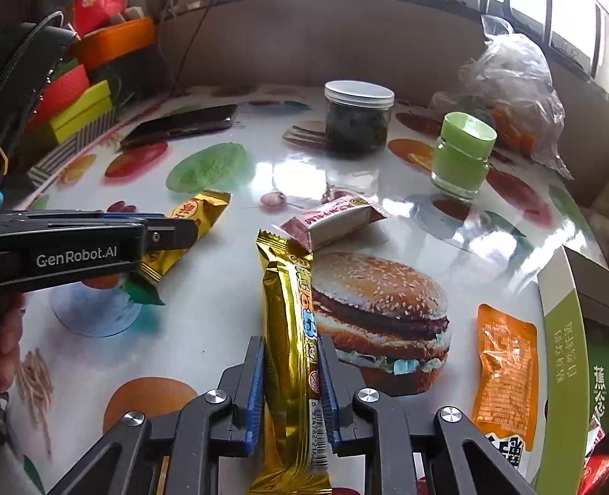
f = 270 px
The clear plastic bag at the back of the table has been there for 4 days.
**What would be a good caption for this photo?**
Gripper among snacks on a food-print tabletop

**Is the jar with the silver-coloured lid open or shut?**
It is shut, with its lid on.

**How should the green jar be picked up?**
Grip it firmly around its sides and keep it upright.

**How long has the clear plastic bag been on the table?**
4 days

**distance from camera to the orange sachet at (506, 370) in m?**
around 0.105 m

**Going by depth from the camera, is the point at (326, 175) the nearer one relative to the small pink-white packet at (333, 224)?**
no

